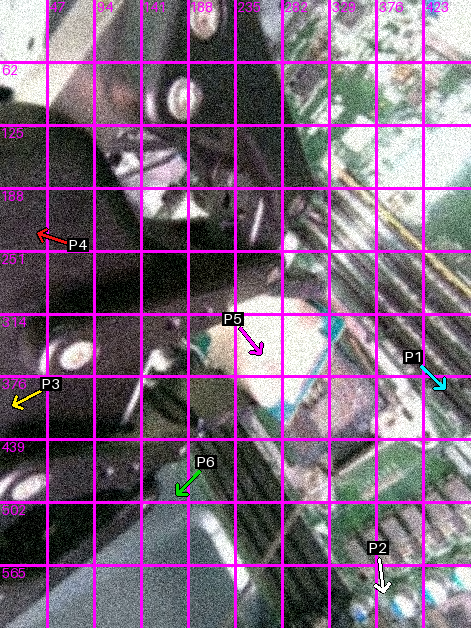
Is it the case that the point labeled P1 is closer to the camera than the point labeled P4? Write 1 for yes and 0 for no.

0

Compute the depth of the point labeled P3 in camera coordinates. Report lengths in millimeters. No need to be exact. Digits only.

64

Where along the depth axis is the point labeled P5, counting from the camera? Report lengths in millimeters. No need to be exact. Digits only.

146

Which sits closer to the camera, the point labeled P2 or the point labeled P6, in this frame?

point labeled P2

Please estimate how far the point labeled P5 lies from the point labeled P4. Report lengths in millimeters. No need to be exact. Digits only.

102

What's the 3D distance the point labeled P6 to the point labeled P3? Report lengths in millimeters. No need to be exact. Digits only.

167

